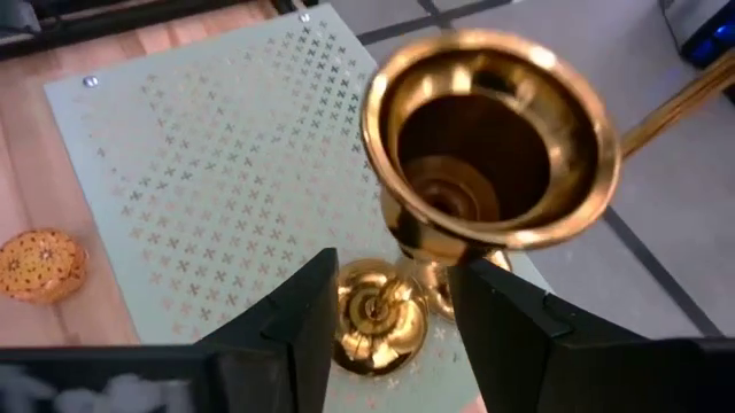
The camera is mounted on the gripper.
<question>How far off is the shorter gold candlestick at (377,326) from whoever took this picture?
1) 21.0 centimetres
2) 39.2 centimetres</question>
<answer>1)</answer>
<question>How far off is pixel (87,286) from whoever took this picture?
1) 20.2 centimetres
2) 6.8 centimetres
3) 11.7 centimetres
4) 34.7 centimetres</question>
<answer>4)</answer>
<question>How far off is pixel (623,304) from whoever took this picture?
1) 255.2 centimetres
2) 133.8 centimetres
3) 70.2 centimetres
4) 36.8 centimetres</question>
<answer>2)</answer>
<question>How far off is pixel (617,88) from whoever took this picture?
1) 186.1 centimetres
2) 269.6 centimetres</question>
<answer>1)</answer>
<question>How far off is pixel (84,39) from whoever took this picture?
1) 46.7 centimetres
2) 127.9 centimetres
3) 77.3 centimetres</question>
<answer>1)</answer>
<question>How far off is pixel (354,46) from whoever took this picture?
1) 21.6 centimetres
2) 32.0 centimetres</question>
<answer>2)</answer>
